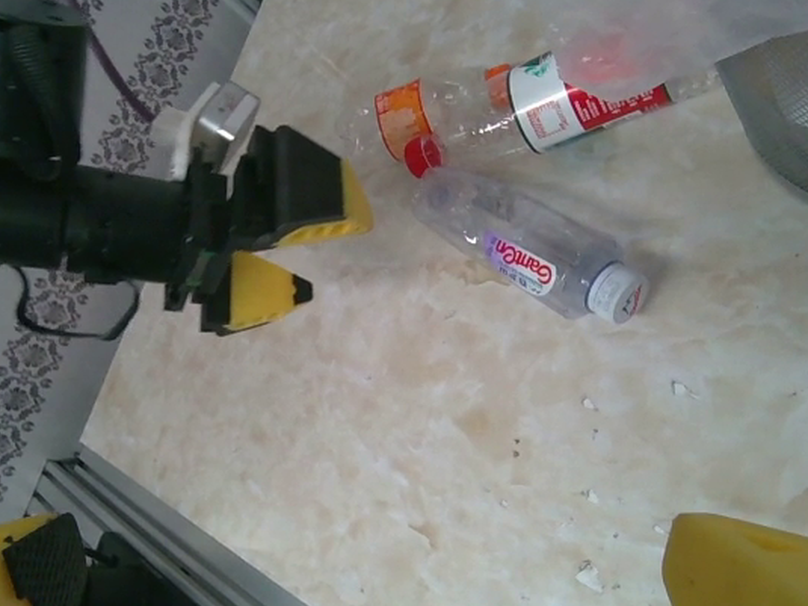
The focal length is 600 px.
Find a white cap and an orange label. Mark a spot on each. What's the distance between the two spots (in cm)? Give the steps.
White cap: pixel (616, 293), depth ≈ 33.0 cm
Orange label: pixel (402, 117), depth ≈ 48.3 cm
Gap in the image plane ≈ 18.7 cm
Depth gap = 48.3 − 33.0 = 15.3 cm
Straight-line distance = √(gap in the image plane² + depth gap²) = √(18.7² + 15.3²) = 24.2 cm
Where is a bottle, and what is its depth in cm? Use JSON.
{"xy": [567, 263], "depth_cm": 34.2}
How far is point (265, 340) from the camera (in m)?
0.579
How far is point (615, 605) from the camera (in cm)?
31.3
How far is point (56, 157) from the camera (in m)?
0.260
